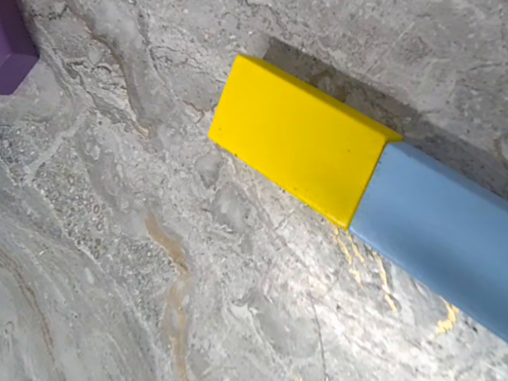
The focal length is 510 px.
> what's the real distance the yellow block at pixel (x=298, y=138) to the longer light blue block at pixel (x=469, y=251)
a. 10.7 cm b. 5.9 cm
b. 5.9 cm
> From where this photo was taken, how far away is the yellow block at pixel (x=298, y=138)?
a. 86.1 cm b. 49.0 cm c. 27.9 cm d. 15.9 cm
d. 15.9 cm
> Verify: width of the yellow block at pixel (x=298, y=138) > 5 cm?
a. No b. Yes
a. No
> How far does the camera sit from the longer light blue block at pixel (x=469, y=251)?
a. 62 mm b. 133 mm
b. 133 mm
